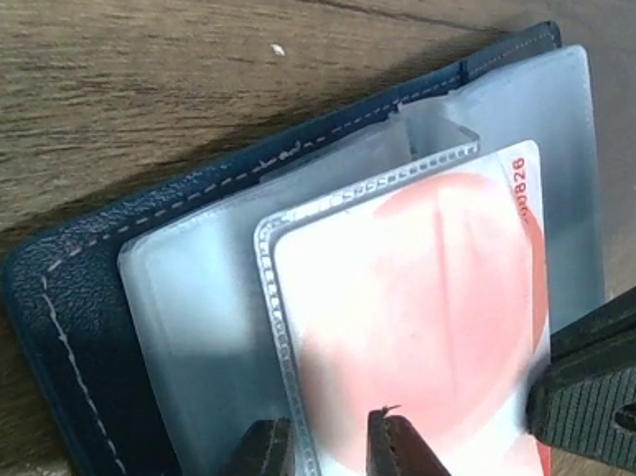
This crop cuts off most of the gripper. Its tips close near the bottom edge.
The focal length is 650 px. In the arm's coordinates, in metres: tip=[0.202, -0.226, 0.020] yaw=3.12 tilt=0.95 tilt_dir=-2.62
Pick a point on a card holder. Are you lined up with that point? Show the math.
Card holder: at (61, 285)
Spot straight below the gripper: (320, 453)
Offset right in the image ≈ -0.035 m
Offset up in the image ≈ 0.027 m
Image right, in the arm's axes = (cos(yaw), sin(yaw)) = (cos(3.12), sin(3.12)) = (-1.000, 0.022)
Image up, in the arm's axes = (-sin(yaw), cos(yaw)) = (-0.022, -1.000)
Move = offset right × image right + offset up × image up = -0.035 × (-1.000, 0.022) + 0.027 × (-0.022, -1.000) = (0.034, -0.028) m
New position = tip + move = (0.202, -0.226) + (0.034, -0.028) = (0.236, -0.254) m
Length of the move = √(0.034² + (-0.028)²) = 0.044 m
Lined up (within 0.02 m)? 0.044 ≥ 0.02, so no
